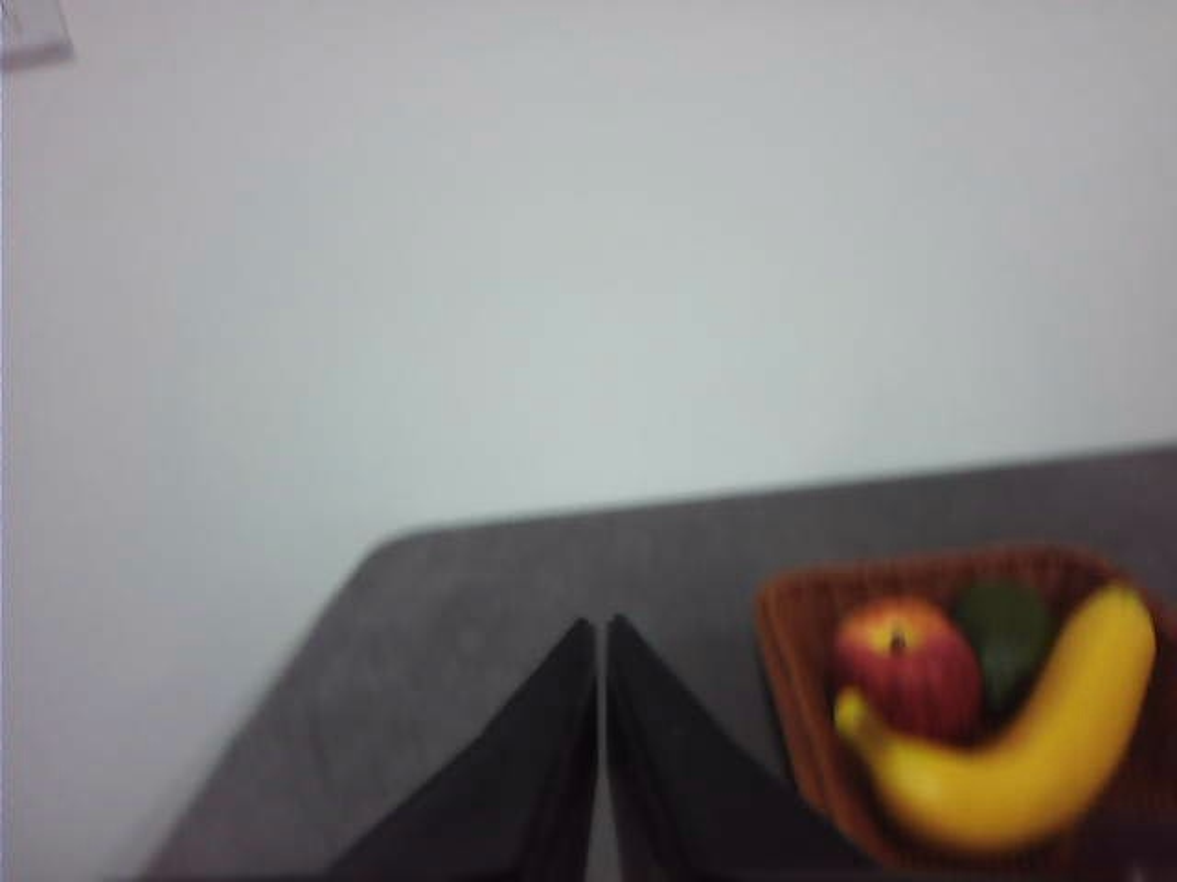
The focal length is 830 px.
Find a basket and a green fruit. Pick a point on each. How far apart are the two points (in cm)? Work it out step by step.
Basket: pixel (789, 678), depth ≈ 39.8 cm
Green fruit: pixel (1008, 634), depth ≈ 40.8 cm
Offset across the image ≈ 11.0 cm
Depth offset = 40.8 - 39.8 = 1.0 cm
Distance = √(offset across the image² + depth offset²) = √(11.0² + 1.0²) = 11.0 cm
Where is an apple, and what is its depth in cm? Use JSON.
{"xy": [905, 664], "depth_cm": 37.6}
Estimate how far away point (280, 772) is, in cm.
48.2
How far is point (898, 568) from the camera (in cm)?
47.6
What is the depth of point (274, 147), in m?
0.664
